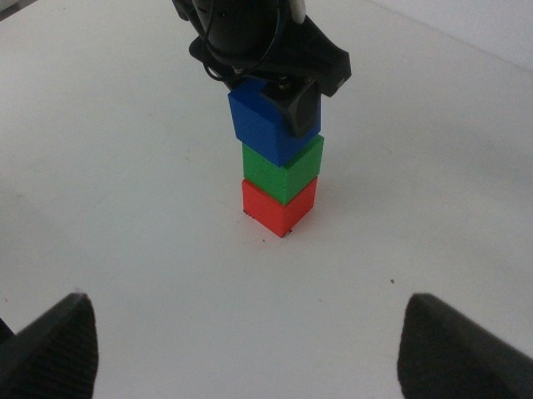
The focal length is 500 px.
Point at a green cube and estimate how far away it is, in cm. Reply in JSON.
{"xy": [283, 181], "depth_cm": 41.1}
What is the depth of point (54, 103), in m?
0.601
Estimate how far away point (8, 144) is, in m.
0.571
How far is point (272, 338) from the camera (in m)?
0.427
